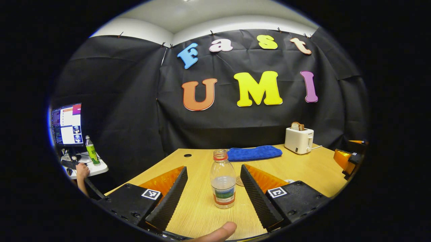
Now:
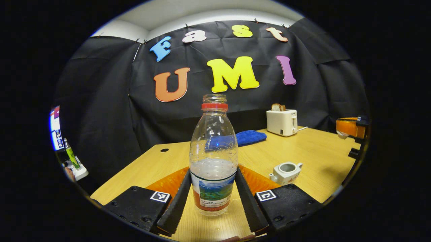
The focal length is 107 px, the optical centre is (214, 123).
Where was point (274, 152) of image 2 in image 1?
[285, 169]
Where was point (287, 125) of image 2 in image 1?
[302, 144]
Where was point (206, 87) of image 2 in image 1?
[232, 100]
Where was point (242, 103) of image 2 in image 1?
[264, 119]
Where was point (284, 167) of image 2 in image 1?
hidden
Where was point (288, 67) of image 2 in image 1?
[312, 83]
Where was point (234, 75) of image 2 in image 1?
[259, 91]
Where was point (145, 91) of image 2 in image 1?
[173, 98]
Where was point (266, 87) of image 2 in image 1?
[289, 104]
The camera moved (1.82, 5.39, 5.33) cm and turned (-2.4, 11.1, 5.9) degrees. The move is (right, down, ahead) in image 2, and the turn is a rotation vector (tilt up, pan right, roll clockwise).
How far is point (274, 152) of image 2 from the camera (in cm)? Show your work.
Same point in image 1: (285, 169)
Lens distortion: too large to triangulate
Estimated depth ≈ 37.1 cm
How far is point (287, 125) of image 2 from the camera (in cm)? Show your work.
Same point in image 1: (302, 144)
Lens distortion: too large to triangulate
Estimated depth ≈ 47.2 cm
